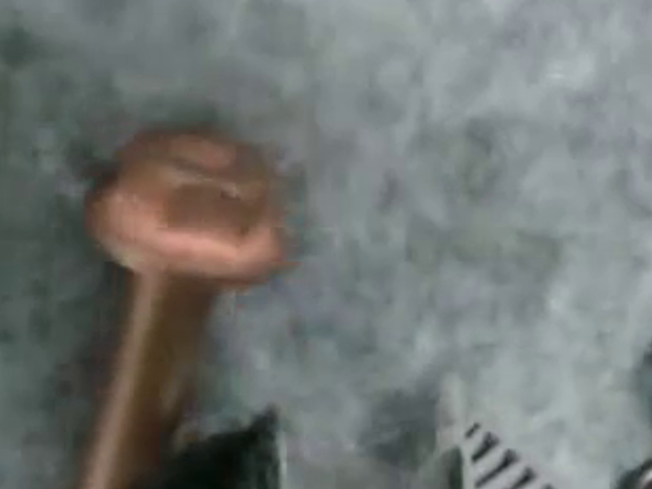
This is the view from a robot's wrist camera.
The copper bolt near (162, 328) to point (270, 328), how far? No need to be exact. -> Approximately 18 mm
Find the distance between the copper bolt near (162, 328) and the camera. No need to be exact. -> Approximately 108 mm
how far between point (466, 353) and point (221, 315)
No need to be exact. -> Approximately 34 mm
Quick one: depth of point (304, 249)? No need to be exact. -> Approximately 117 mm
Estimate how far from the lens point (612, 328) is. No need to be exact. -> Approximately 132 mm
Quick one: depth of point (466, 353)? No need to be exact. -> Approximately 129 mm
